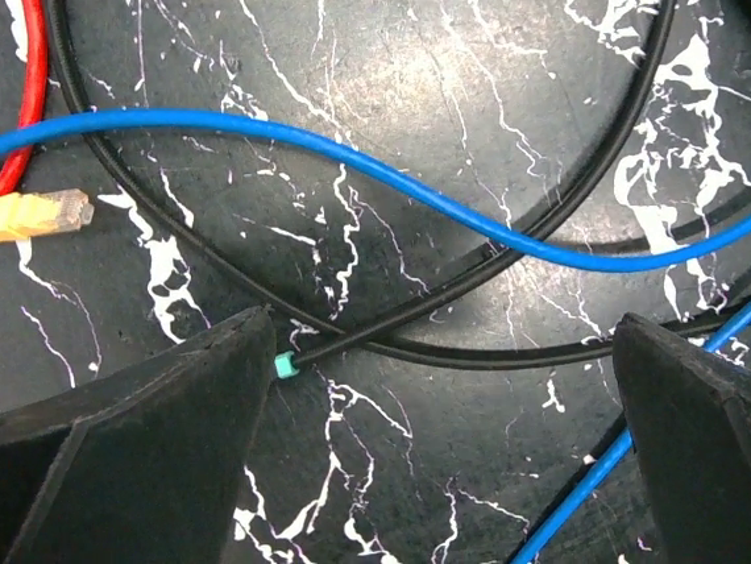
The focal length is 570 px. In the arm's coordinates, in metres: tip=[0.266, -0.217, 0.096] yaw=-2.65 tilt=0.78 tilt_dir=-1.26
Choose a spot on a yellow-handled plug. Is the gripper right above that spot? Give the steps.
Yellow-handled plug: pixel (20, 215)
Where the gripper would land: (409, 275)
Offset right in the picture: about -0.125 m
Offset up in the picture: about 0.026 m
Picture right, in the arm's axes = (cos(yaw), sin(yaw)) = (cos(-2.65), sin(-2.65)) = (-0.882, -0.472)
Picture up, in the arm's axes = (-sin(yaw), cos(yaw)) = (0.472, -0.882)
Move = offset right * picture right + offset up * picture up = -0.125 * (-0.882, -0.472) + 0.026 * (0.472, -0.882) = (0.123, 0.036) m
New position = tip + move = (0.266, -0.217) + (0.123, 0.036) = (0.389, -0.181) m
Length of the move = sqrt(0.123^2 + 0.036^2) = 0.128 m
Lined up (within 0.02 m)? 0.128 >= 0.02, so no
